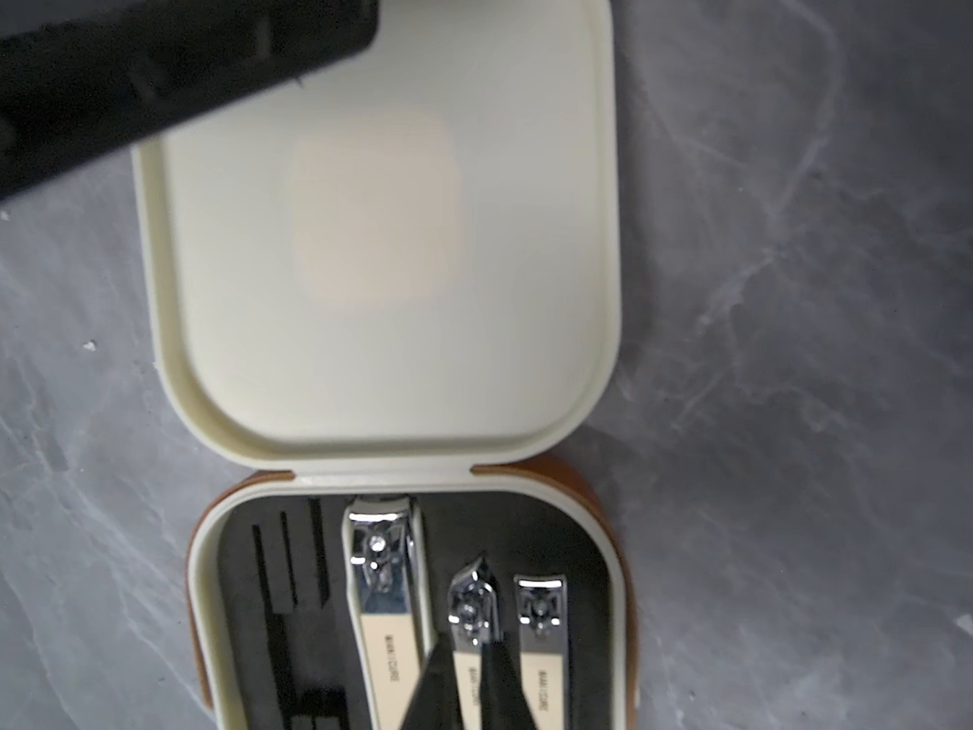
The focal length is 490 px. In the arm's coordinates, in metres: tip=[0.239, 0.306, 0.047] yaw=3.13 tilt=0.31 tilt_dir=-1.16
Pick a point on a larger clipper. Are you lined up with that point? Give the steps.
Larger clipper: at (385, 616)
Where the gripper would land: (458, 608)
Gap right in the image ≈ -0.018 m
Gap up in the image ≈ -0.004 m
Image right, in the arm's axes = (cos(yaw), sin(yaw)) = (cos(3.13), sin(3.13)) = (-1.000, 0.012)
Image up, in the arm's axes = (-sin(yaw), cos(yaw)) = (-0.012, -1.000)
Move = gap right * image right + gap up * image up = -0.018 * (-1.000, 0.012) + (-0.004) * (-0.012, -1.000) = (0.018, 0.004) m
Goal = tip + move = (0.239, 0.306) + (0.018, 0.004) = (0.257, 0.310) m
Distance to move = sqrt(0.018^2 + 0.004^2) = 0.018 m
Lined up (within 0.02 m)? 0.018 < 0.02, so yes
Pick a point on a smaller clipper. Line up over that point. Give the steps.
Smaller clipper: at (540, 648)
Where the gripper would land: (458, 608)
Gap right in the image ≈ 0.020 m
Gap up in the image ≈ -0.008 m
Image right, in the arm's axes = (cos(yaw), sin(yaw)) = (cos(3.13), sin(3.13)) = (-1.000, 0.012)
Image up, in the arm's axes = (-sin(yaw), cos(yaw)) = (-0.012, -1.000)
Move = gap right * image right + gap up * image up = 0.020 * (-1.000, 0.012) + (-0.008) * (-0.012, -1.000) = (-0.020, 0.008) m
Goal = tip + move = (0.239, 0.306) + (-0.020, 0.008) = (0.219, 0.314) m
Distance to move = sqrt((-0.020)^2 + 0.008^2) = 0.022 m
Already lined up (within 0.02 m)? 0.022 >= 0.02, so no
